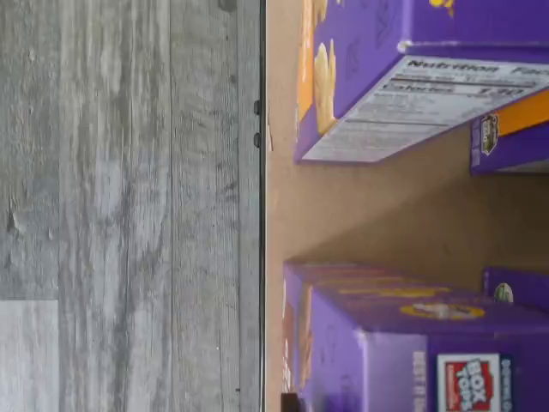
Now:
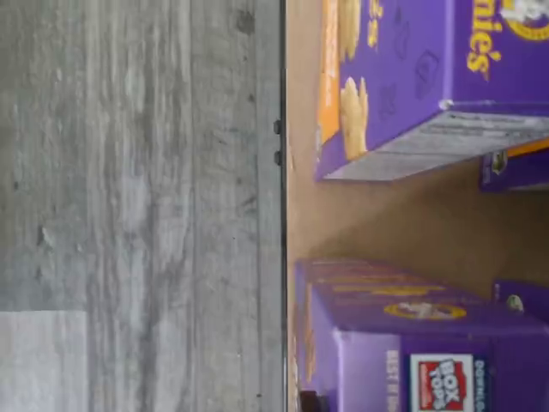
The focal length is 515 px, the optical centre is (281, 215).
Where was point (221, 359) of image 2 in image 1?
[199, 351]
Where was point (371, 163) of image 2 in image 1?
[346, 137]
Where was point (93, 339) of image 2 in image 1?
[65, 330]
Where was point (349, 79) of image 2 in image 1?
[321, 45]
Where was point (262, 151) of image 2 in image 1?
[243, 135]
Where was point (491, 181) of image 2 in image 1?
[480, 163]
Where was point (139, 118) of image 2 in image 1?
[114, 99]
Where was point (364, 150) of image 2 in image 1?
[332, 118]
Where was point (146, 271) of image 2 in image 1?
[121, 259]
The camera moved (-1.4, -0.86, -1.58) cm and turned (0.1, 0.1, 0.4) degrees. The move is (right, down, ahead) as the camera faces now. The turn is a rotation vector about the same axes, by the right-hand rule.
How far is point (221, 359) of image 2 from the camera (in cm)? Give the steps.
In image 1: (199, 351)
Lens distortion: small
Corrected for the turn = (199, 351) rotated by (-0.1, -0.1, -0.4) degrees = (199, 353)
Shift in x = 199 - 221 = -22 px
Pixels from centre = 199 - 281 = -82 px
Depth = (focal length × move right - pixels from centre × move ahead) / shift = (515 × (-1.4) - (-82) × (-1.58)) / (-22) = (-721 - 129.56) / (-22) = -850.56 / (-22) = 38.7 cm
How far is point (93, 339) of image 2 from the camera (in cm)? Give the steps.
In image 1: (65, 330)
Lens distortion: small
Corrected for the turn = (65, 330) rotated by (-0.1, -0.1, -0.4) degrees = (65, 333)
Shift in x = 65 - 93 = -28 px
Pixels from centre = 65 - 281 = -216 px
Depth = (focal length × move right - pixels from centre × move ahead) / shift = (515 × (-1.4) - (-216) × (-1.58)) / (-28) = (-721 - 341.28) / (-28) = -1062.28 / (-28) = 37.9 cm
